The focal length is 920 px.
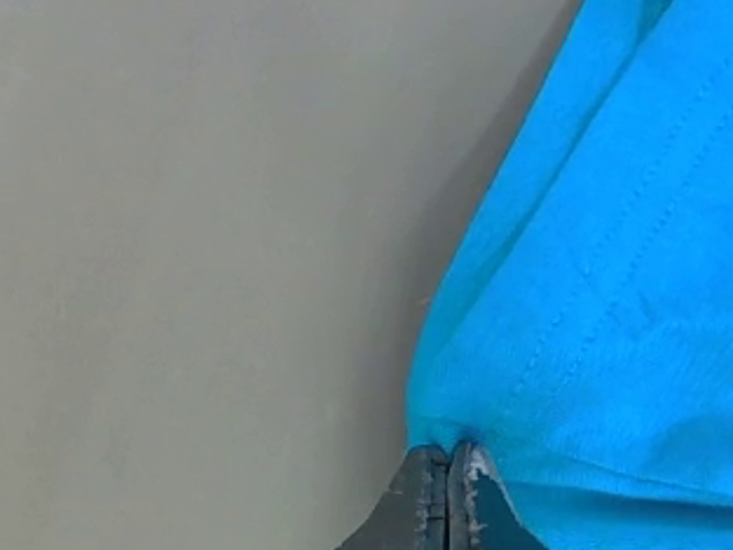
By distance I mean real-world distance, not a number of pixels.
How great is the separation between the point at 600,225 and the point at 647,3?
0.135ft

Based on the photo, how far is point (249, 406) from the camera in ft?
0.61

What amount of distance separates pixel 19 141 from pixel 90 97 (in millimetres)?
18

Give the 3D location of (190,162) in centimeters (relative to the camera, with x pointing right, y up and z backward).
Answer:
(-3.4, 2.2, -18.7)

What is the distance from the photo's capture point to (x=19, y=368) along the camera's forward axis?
7.70 inches

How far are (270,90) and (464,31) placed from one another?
3.9 centimetres

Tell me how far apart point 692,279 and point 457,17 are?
2.60 inches

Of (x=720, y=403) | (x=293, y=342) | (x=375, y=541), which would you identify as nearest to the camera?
(x=375, y=541)

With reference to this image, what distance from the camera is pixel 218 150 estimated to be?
0.19m

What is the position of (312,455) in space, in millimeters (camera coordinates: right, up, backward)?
(-11, -37, -184)

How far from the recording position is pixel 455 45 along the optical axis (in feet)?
0.58

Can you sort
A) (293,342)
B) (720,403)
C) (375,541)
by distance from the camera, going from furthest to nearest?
(293,342)
(720,403)
(375,541)

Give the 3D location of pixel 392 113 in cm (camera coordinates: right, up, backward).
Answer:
(0.5, 3.1, -18.0)

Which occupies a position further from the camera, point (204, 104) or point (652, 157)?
point (204, 104)

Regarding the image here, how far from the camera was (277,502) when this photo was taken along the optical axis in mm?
186

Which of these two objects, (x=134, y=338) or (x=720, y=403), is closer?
(x=720, y=403)

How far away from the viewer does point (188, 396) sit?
0.19m

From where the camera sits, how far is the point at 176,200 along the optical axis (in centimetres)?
18.8

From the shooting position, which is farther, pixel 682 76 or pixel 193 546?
pixel 193 546

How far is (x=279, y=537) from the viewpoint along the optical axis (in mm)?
186

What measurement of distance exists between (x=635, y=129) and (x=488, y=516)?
0.09 meters

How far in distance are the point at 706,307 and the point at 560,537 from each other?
0.167ft

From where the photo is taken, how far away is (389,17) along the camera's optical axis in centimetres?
17.9
